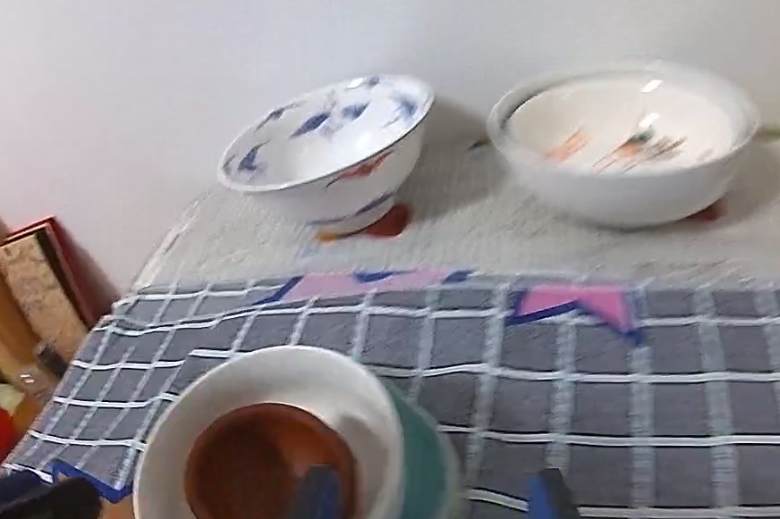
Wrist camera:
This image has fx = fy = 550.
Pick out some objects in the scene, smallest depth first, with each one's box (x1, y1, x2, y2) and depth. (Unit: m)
- white ceramic bowl: [488, 63, 759, 228]; 0.414 m
- white ceramic bowl: [218, 76, 433, 235]; 0.488 m

